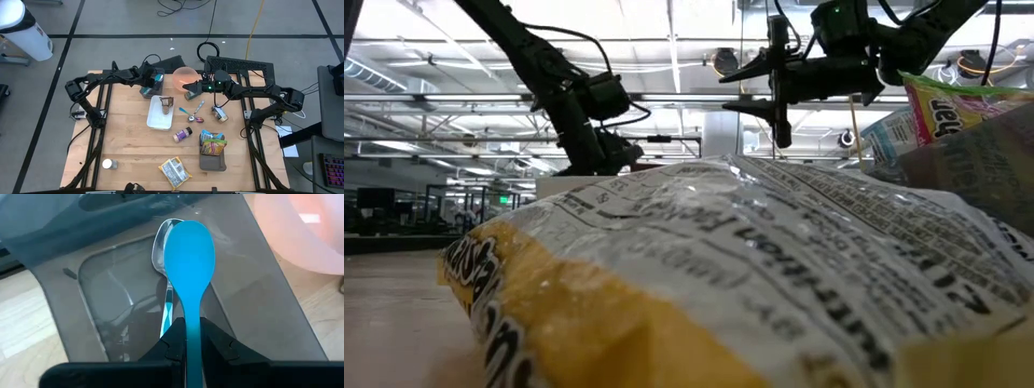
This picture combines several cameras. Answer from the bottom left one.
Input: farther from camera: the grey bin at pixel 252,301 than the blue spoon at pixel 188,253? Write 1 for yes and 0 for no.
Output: 1
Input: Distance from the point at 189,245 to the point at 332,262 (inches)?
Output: roughly 7.1 in
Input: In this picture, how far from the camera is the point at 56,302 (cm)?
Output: roughly 15.7 cm
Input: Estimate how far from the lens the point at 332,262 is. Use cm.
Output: roughly 19.0 cm
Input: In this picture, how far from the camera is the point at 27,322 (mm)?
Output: roughly 151 mm
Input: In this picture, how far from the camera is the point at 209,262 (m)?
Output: roughly 0.117 m
